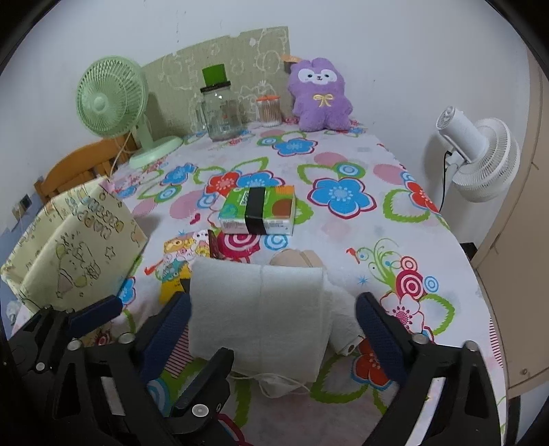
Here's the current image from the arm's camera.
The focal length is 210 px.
Q1. Determine whether the point at (354, 384) is located at a distance greater than 30 centimetres from the camera. True or false?
A1. False.

Q2. Which would the camera see as farther away: the point at (346, 297) or the point at (212, 328)?
A2. The point at (346, 297).

Q3. Which of these two is further from the camera: the point at (361, 97), the point at (165, 128)?
A3. The point at (165, 128).

